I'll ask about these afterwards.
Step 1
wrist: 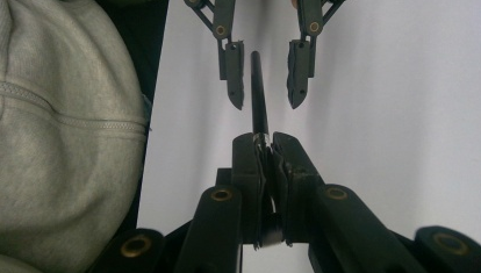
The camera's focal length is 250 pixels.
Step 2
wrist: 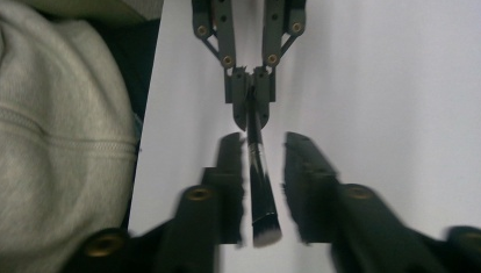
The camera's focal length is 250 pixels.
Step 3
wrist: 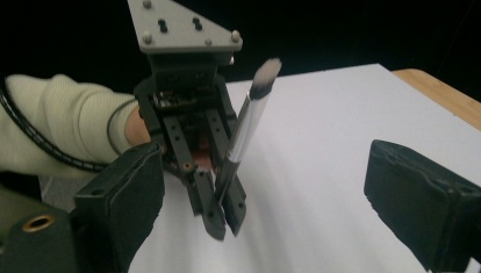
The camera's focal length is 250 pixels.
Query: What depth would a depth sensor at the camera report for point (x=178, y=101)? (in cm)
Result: Approximately 19.2 centimetres
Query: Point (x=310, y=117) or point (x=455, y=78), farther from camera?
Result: Point (x=455, y=78)
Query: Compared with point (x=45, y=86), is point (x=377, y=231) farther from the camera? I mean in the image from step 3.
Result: No
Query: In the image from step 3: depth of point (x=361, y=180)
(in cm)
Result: Approximately 30.2 centimetres
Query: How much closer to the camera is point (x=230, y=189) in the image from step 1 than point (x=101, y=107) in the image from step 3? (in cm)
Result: 19.9 centimetres
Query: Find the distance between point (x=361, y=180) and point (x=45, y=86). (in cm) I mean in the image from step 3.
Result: Approximately 39.0 centimetres
